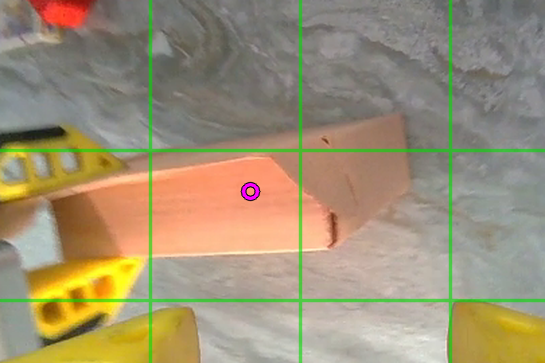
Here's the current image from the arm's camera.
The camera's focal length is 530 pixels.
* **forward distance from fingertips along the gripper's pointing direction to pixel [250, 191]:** 98 millimetres.
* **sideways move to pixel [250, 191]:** 26 millimetres to the left.
